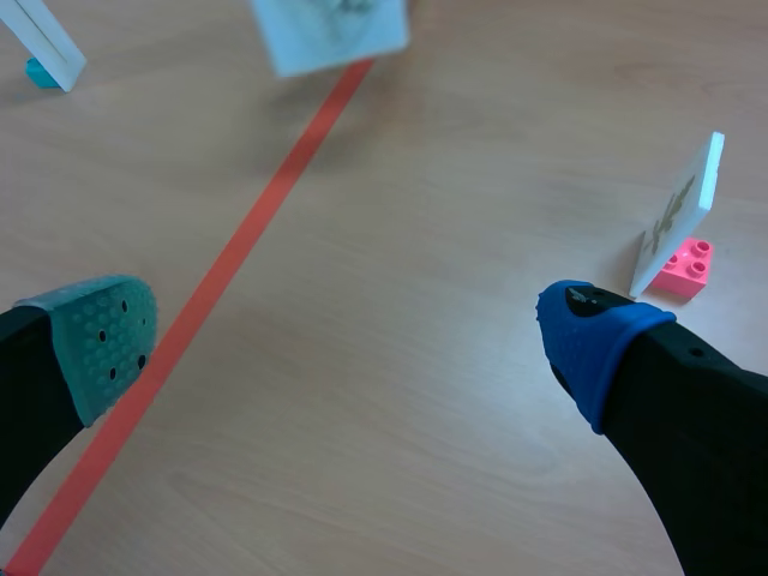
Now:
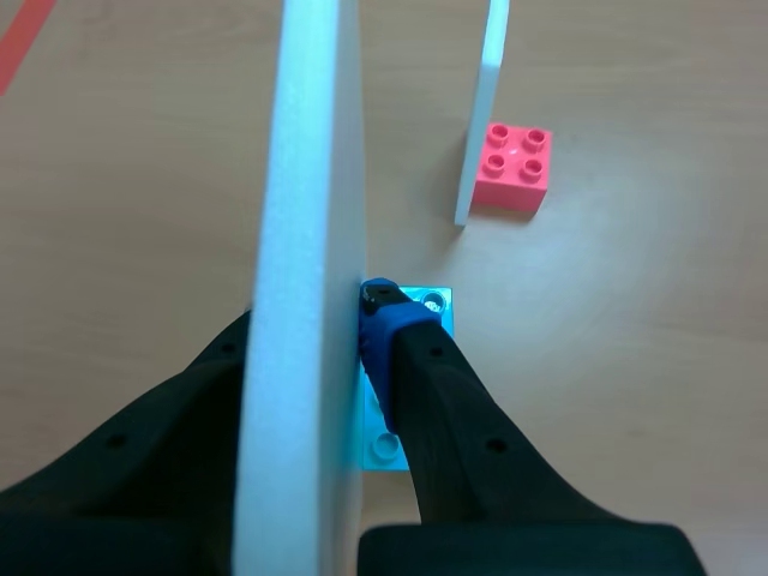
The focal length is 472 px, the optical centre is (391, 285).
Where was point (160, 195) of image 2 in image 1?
[419, 235]
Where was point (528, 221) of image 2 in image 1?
[684, 303]
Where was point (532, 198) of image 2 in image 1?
[692, 288]
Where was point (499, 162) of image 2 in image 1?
[674, 260]
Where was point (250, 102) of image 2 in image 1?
[485, 182]
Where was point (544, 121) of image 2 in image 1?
[704, 235]
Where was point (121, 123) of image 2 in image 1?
[394, 181]
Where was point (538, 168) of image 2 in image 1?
[702, 268]
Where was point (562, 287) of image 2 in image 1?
hidden
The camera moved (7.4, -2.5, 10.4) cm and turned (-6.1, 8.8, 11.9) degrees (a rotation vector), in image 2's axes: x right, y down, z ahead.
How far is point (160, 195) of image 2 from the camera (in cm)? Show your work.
Same point in image 1: (419, 235)
Lens distortion: small
Corrected for the turn = (419, 235) rotated by (6.1, -8.8, -11.9) degrees = (330, 186)
Disparity in x = 330 − 160 = 170 px
Pixels from centre = 330 − 391 = -61 px
Depth = (focal length × move right − pixels from centre × move ahead) / disparity = (472 × 7.4 − (-61) × 10.4) / 170 = (3492.8 − (-634.4)) / 170 = 4127.2 / 170 = 24.3 cm
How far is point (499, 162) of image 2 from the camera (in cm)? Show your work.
Same point in image 1: (674, 260)
Lens distortion: small
Corrected for the turn = (674, 260) rotated by (6.1, -8.8, -11.9) degrees = (572, 165)
Disparity in x = 572 − 499 = 73 px
Pixels from centre = 572 − 391 = 181 px
Depth = (focal length × move right − pixels from centre × move ahead) / disparity = (472 × 7.4 − 181 × 10.4) / 73 = (3492.8 − 1882.4) / 73 = 1610.4 / 73 = 22.1 cm
